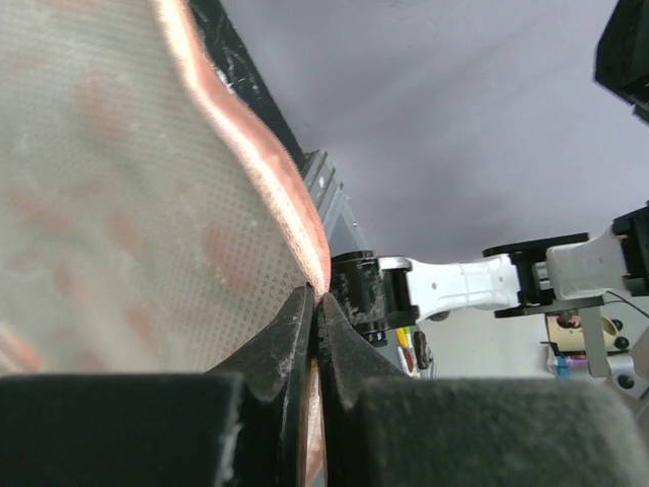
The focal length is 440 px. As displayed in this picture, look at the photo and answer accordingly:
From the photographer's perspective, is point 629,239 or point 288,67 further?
point 288,67

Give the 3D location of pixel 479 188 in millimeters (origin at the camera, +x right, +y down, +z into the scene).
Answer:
(231, -82, 657)

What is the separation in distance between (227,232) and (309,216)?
0.03 metres

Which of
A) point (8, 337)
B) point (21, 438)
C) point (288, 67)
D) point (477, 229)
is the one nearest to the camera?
point (21, 438)

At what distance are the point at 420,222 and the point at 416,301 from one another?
0.32 meters

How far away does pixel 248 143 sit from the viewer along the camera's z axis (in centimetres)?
14.1

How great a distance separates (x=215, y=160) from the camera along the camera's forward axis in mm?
145

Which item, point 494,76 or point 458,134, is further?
point 458,134

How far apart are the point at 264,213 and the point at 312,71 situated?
0.50 meters

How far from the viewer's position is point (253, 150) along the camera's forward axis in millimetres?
140

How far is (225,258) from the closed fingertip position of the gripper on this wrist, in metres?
0.03

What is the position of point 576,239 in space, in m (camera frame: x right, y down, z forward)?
(0.304, -0.004, 0.529)

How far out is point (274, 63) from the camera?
592 mm

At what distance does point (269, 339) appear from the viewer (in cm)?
10.0

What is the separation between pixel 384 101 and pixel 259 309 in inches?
19.98

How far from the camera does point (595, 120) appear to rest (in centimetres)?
55.9

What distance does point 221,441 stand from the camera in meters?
0.04

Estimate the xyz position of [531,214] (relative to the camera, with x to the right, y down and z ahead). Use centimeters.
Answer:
(31.4, -4.4, 66.5)

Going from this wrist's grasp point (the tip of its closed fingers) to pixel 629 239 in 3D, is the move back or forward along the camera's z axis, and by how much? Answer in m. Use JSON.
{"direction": "forward", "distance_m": 0.204}

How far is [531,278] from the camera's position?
1.725 feet

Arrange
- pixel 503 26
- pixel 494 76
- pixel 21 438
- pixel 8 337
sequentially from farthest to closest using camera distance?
pixel 494 76, pixel 503 26, pixel 8 337, pixel 21 438

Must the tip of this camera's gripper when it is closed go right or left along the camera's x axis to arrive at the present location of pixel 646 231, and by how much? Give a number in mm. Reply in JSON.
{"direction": "right", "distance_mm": 244}

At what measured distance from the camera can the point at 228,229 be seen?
0.15 meters

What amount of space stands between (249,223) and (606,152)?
604 millimetres

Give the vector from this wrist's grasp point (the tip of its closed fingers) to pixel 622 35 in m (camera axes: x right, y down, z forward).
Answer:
(0.142, -0.117, 0.054)

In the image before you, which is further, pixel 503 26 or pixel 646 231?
pixel 503 26

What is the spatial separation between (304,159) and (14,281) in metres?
0.47
